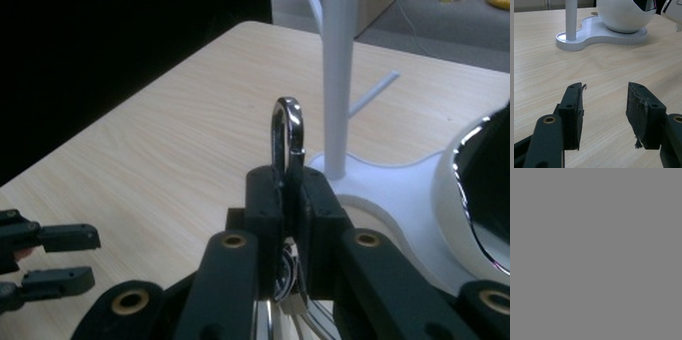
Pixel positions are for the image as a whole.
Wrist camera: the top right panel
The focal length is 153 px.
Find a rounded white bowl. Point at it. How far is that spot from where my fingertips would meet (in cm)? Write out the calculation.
Where the fingertips would meet: at (606, 94), depth: about 11.4 cm
Rounded white bowl: at (624, 16), depth: about 30.3 cm
Ahead = object depth - fingertip depth = 30.3 - 11.4 = 18.9 cm
Right of the fingertips: about 5.4 cm
Down from the fingertips: about -14.3 cm
Total distance = sqrt(ahead^2 + right^2 + down^2) = sqrt(18.9^2 + 5.4^2 + (-14.3)^2) = 24.3 cm
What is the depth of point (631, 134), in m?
0.16
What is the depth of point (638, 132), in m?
0.08
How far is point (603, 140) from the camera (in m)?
0.15
